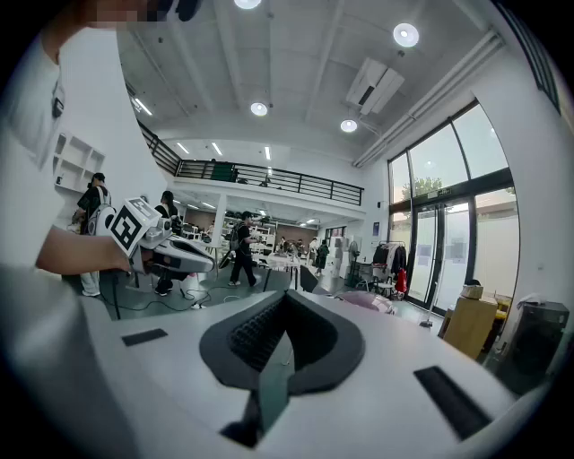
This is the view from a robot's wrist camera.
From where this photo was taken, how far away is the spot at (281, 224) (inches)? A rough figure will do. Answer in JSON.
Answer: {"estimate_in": 281}
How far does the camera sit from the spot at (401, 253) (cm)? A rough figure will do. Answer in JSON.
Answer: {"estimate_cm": 279}
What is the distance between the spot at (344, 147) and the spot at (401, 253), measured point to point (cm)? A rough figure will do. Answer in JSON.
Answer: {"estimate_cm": 463}
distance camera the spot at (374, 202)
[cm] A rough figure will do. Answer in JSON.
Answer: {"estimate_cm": 438}
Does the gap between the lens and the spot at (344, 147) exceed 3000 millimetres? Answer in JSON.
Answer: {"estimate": true}
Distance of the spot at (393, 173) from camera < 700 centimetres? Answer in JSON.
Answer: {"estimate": true}
